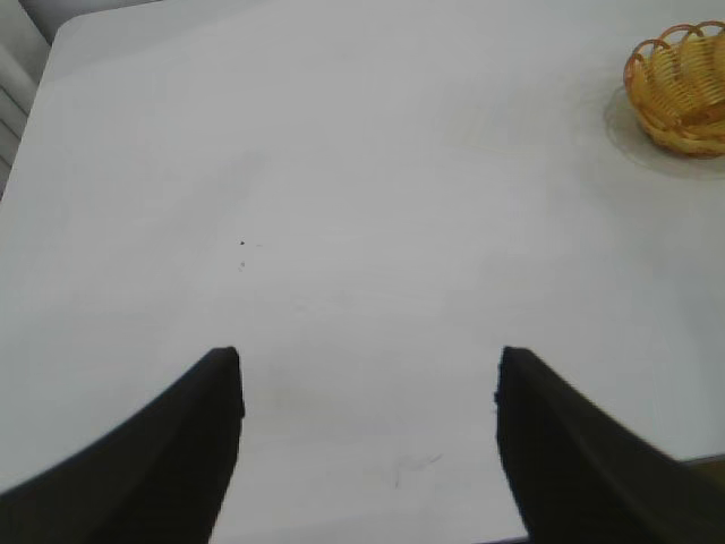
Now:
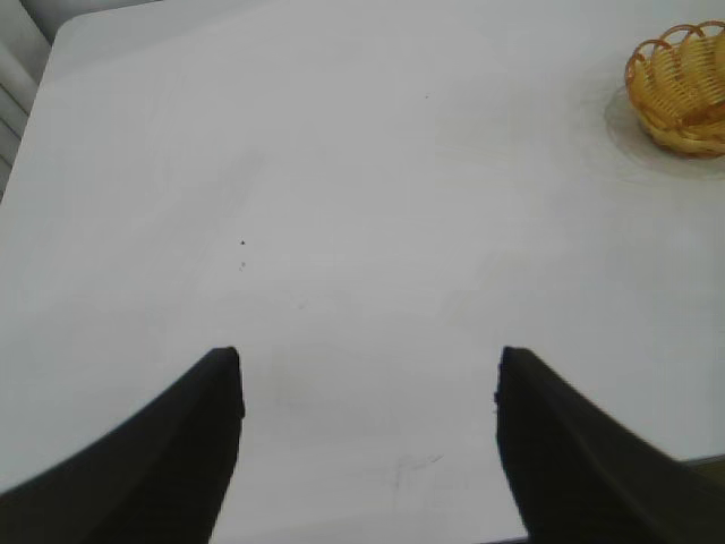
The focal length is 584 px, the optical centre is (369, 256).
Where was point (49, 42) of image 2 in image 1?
[48, 42]
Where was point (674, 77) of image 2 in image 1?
[673, 77]
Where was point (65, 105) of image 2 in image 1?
[64, 106]
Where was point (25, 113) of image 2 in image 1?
[24, 114]
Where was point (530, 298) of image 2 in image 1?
[529, 299]
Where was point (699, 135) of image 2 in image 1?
[698, 135]
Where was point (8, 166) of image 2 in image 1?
[8, 166]
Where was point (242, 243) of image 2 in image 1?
[242, 242]
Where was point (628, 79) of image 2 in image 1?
[627, 79]
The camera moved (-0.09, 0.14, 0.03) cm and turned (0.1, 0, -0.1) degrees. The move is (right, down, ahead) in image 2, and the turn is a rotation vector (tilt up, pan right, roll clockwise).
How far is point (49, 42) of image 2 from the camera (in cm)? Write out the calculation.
In image 1: (48, 42)
Lens distortion: small
Without the rotation = (48, 42) rotated by (-0.1, 0, 0.1) degrees = (49, 43)
Disparity in y = 43 - 42 = 1 px, too small to triangulate
Depth ≈ 68.6 cm
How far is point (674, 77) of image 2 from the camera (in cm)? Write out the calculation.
In image 1: (673, 77)
Lens distortion: small
Without the rotation = (673, 77) rotated by (-0.1, 0, 0.1) degrees = (673, 79)
Disparity in y = 79 - 77 = 2 px, too small to triangulate
Depth ≈ 44.6 cm
